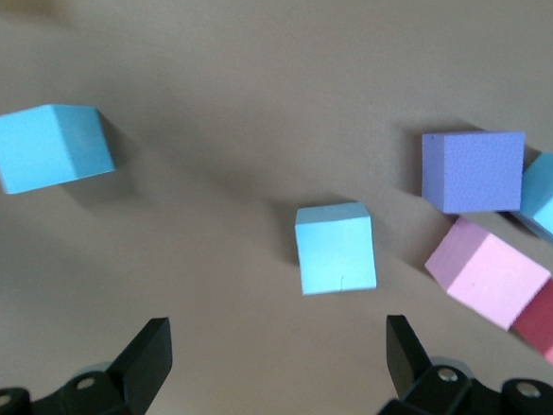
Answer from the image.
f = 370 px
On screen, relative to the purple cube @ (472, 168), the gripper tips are lower.
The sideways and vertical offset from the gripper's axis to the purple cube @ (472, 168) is 141 mm to the right and 62 mm up.
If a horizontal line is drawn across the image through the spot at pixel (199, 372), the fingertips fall above it.
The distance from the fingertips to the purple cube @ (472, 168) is 196 mm.
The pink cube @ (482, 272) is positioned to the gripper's right.
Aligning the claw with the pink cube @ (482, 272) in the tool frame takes 158 mm to the right and 23 mm down.
